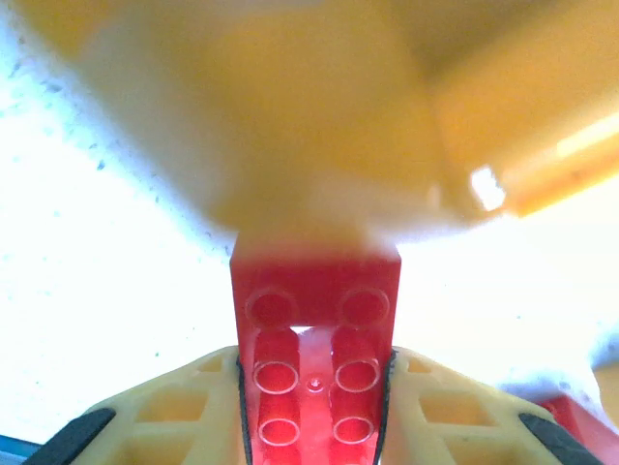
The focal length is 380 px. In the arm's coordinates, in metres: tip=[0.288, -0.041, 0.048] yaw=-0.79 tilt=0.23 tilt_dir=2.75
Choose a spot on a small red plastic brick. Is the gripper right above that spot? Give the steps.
Small red plastic brick: at (314, 314)
Going straight down, the gripper lands at: (314, 370)
Offset right in the picture ≈ 0.001 m
Offset up in the picture ≈ 0.023 m
Picture right, in the arm's axes = (cos(yaw), sin(yaw)) = (cos(-0.79), sin(-0.79)) = (0.704, -0.710)
Picture up, in the arm's axes = (-sin(yaw), cos(yaw)) = (0.710, 0.704)
Move = offset right × picture right + offset up × picture up = 0.001 × (0.704, -0.710) + 0.023 × (0.710, 0.704) = (0.017, 0.015) m
New position = tip + move = (0.288, -0.041) + (0.017, 0.015) = (0.305, -0.026) m
Length of the move = √(0.017² + 0.015²) = 0.023 m
Lined up (within 0.02 m)? 0.023 ≥ 0.02, so no
